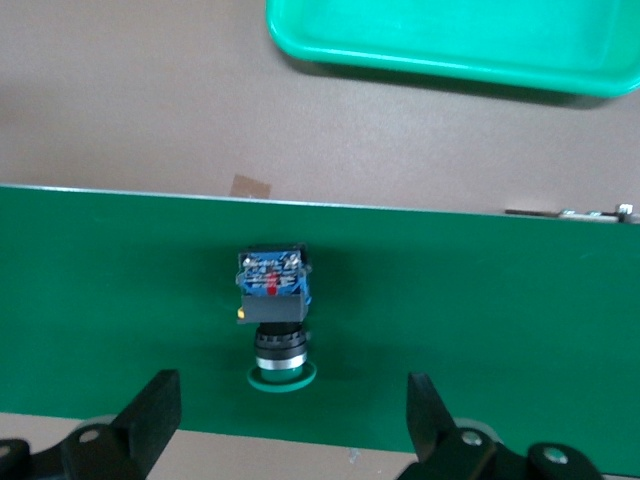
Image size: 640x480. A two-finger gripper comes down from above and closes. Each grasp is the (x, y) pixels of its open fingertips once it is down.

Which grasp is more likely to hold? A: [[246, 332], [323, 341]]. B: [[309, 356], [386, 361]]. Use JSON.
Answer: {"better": "A", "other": "finger_hits_object"}

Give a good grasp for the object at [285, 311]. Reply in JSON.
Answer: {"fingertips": [[227, 294], [327, 300]]}

